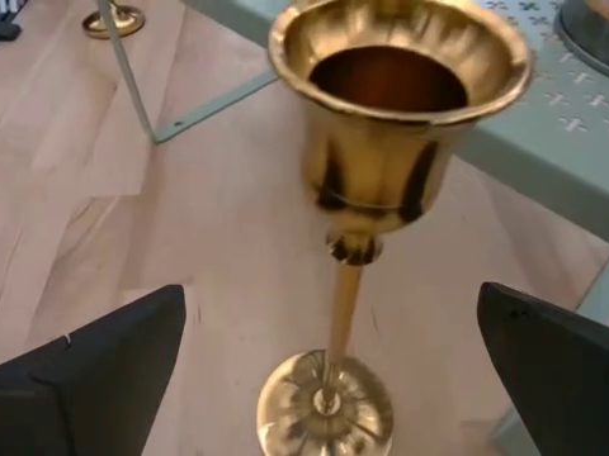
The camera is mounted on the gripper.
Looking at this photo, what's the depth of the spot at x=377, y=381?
About 20.9 cm.
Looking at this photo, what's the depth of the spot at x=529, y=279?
About 25.3 cm.
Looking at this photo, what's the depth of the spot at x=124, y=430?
About 7.7 cm.
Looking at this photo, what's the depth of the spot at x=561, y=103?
About 11.1 cm.
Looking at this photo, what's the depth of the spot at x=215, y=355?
About 22.3 cm.
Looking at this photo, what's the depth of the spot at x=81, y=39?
About 43.4 cm.
